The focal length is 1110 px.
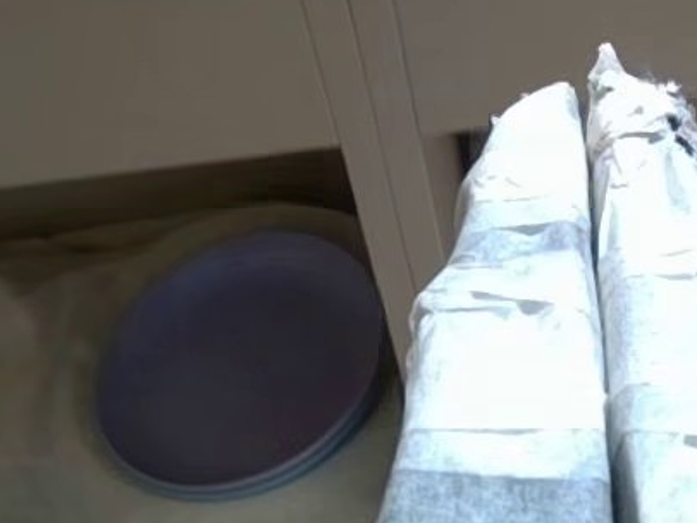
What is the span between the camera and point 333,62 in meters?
0.377

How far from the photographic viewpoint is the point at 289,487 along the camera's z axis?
683 millimetres

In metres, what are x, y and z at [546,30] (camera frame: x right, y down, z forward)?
(0.066, -0.077, 0.358)

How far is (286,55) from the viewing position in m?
0.375

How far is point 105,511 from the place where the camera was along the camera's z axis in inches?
28.02

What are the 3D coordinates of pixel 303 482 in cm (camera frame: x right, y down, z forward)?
(-2.3, 13.1, 68.3)

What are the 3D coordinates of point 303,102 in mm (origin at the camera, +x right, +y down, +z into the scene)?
(-15, -57, 395)

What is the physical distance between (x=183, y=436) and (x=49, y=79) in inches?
14.50

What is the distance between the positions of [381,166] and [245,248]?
37.4 cm

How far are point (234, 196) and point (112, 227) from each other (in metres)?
0.096

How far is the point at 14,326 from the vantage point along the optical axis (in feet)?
2.664

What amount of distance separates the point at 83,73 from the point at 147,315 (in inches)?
15.87

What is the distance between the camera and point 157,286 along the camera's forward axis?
782 mm

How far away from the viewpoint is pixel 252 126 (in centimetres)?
40.6

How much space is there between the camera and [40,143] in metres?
0.415

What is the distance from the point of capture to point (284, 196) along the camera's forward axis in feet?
2.845

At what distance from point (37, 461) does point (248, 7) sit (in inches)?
18.28
